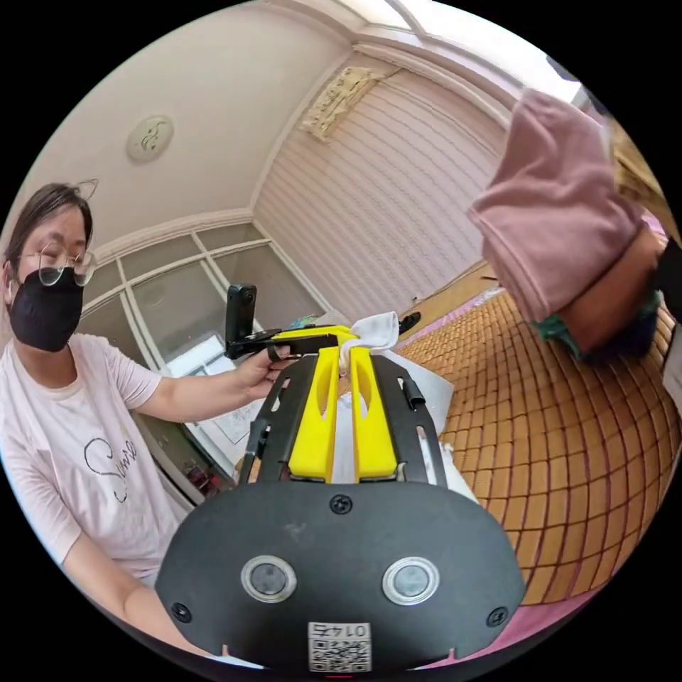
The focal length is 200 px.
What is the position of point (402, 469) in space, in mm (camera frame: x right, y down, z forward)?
(20, 40, 57)

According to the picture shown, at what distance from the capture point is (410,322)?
146.0cm

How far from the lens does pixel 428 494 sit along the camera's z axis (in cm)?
4.4

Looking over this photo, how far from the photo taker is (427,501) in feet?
0.138

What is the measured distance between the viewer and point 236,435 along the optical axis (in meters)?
1.480

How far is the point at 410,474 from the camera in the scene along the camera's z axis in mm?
55

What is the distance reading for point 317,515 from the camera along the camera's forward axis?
41 millimetres

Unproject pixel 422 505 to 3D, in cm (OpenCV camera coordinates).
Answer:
(2.1, 4.3, 4.1)

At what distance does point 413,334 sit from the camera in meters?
1.328

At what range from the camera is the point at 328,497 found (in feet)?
0.147

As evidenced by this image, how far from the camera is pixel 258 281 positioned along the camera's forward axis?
2548mm
